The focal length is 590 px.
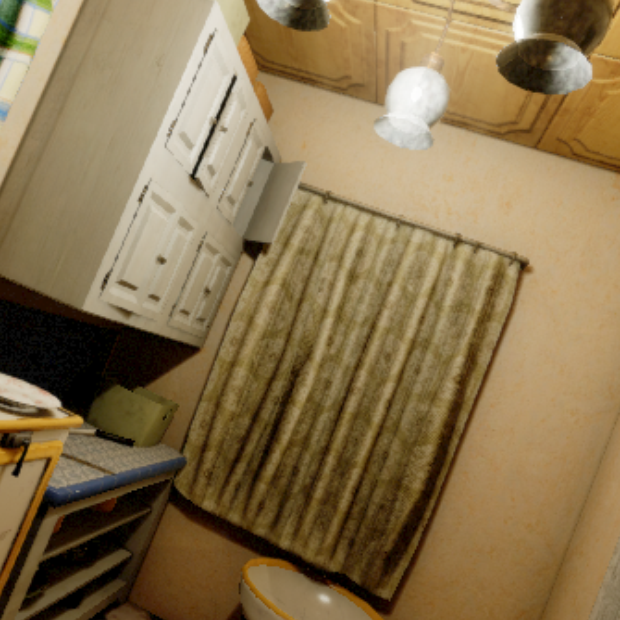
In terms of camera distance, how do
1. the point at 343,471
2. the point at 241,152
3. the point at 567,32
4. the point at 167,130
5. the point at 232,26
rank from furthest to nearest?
the point at 343,471 → the point at 241,152 → the point at 232,26 → the point at 167,130 → the point at 567,32

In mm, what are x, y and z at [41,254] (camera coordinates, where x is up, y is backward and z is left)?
(184, -1894, 899)

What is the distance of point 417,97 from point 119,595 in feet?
8.49

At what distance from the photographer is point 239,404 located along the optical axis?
3.01m

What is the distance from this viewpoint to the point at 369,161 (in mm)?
3206

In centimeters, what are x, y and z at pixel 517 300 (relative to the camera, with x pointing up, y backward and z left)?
(4, -301, -99)

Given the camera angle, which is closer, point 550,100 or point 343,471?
point 550,100

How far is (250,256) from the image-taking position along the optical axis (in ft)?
10.5

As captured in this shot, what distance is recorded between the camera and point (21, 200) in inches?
76.1

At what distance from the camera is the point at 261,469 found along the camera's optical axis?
288cm

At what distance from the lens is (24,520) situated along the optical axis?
5.31 feet

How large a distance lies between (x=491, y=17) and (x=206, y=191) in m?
1.25

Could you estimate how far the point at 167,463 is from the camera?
8.80 feet

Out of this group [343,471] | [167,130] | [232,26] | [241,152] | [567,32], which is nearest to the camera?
[567,32]

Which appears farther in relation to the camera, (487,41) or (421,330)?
(421,330)

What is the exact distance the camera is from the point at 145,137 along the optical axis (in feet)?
6.28

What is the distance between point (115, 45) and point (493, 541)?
264 centimetres

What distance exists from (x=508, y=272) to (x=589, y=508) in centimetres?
111

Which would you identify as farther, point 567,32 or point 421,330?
point 421,330

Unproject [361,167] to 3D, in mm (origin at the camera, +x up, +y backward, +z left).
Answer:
(754, -3206, -259)

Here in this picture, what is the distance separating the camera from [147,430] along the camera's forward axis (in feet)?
9.02

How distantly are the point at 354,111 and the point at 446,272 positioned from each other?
103 centimetres

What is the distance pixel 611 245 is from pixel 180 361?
7.29 feet
